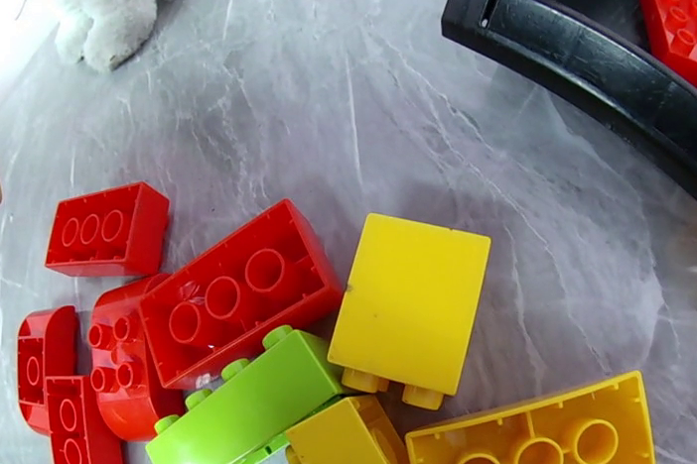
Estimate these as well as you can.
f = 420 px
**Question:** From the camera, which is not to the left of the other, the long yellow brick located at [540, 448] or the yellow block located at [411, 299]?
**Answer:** The long yellow brick.

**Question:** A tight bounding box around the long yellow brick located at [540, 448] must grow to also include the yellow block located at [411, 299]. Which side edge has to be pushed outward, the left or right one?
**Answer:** Left.

